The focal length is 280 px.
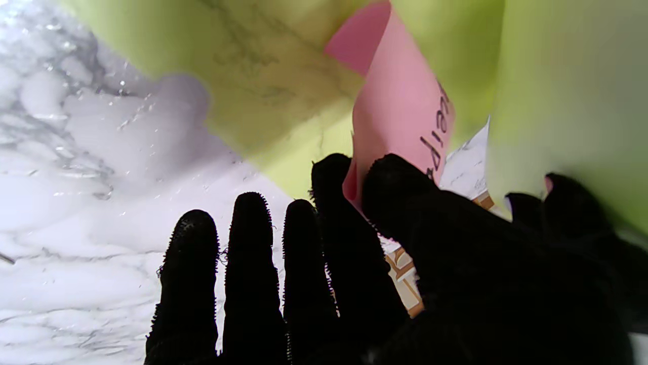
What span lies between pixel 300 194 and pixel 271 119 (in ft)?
0.278

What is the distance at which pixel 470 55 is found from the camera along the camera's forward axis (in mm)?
217

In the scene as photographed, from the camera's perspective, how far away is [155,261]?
8.10 inches

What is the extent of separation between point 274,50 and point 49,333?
264 mm

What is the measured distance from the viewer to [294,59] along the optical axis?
147 millimetres

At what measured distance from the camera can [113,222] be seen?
163mm

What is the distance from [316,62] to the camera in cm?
15.4

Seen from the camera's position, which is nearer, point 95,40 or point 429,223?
point 429,223

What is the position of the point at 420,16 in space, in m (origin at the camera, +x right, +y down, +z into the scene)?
(0.063, -0.103, 0.167)

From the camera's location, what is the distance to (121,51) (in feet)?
0.357

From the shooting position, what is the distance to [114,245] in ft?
0.576

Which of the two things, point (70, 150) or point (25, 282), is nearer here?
point (70, 150)

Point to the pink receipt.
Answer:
[400, 111]

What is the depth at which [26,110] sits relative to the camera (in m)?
0.106

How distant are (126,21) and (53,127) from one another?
0.056 metres

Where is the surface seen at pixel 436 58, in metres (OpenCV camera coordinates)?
(0.087, -0.093, 0.200)

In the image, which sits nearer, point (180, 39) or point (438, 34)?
point (180, 39)

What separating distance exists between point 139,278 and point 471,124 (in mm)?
347
